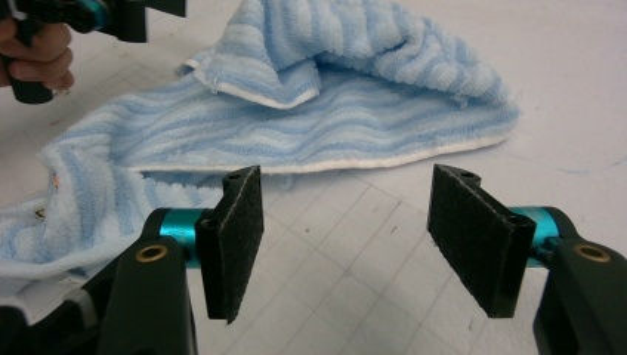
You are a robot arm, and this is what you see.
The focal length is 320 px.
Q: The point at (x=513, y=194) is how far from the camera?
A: 16.2cm
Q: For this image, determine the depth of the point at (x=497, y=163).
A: 17.5cm
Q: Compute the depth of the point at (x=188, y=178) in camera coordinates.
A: 20.9cm
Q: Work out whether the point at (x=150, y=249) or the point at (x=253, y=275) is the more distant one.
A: the point at (x=253, y=275)
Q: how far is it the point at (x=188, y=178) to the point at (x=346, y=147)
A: 10.4cm
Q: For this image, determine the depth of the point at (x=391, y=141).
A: 19.7cm
